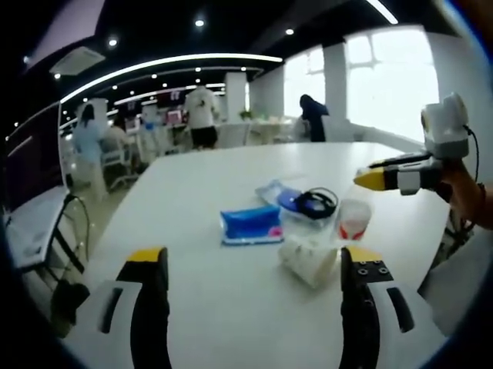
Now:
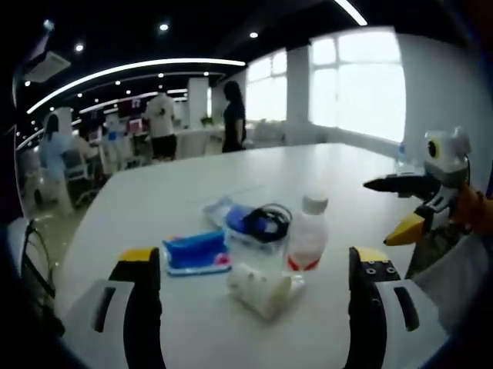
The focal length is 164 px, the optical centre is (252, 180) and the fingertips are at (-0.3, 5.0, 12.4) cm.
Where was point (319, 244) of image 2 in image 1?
[365, 218]
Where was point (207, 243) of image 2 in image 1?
[264, 215]
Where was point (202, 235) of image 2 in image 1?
[259, 209]
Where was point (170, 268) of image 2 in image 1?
[226, 238]
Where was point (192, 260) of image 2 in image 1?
[248, 231]
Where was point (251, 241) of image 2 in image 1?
[301, 218]
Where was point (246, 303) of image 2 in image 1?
[295, 272]
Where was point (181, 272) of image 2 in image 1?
[236, 242]
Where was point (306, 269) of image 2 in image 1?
[354, 238]
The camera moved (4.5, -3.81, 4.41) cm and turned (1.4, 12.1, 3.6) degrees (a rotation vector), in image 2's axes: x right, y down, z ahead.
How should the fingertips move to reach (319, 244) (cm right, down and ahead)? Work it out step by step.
In image 1: (365, 218)
Lens distortion: too large to triangulate
Depth ≈ 18.3 cm
Right of the camera ≈ 8.4 cm
Down from the camera ≈ 8.2 cm
From the fingertips = (right, down, depth) - fingertips = (8.4, 8.2, 18.3) - (-0.3, 5.0, 12.4) = (8.7, 3.2, 5.9) cm
If I closed now, would that point be between the fingertips? no
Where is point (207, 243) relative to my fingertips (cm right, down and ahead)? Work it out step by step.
In image 1: (264, 215)
Lens distortion: too large to triangulate
Depth ≈ 29.3 cm
Right of the camera ≈ -8.8 cm
Down from the camera ≈ 12.3 cm
From the fingertips = (right, down, depth) - fingertips = (-8.8, 12.3, 29.3) - (-0.3, 5.0, 12.4) = (-8.5, 7.3, 16.9) cm
If I closed now, would that point be between the fingertips? no
